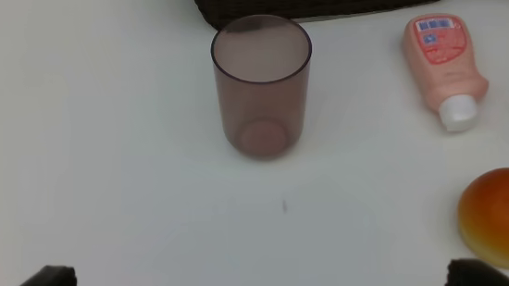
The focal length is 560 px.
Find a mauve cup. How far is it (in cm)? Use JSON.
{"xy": [262, 85], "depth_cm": 35.7}
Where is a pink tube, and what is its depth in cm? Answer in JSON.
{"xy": [441, 68], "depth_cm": 44.3}
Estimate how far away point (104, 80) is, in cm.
49.3
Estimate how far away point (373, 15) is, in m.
0.53
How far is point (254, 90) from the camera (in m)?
0.36
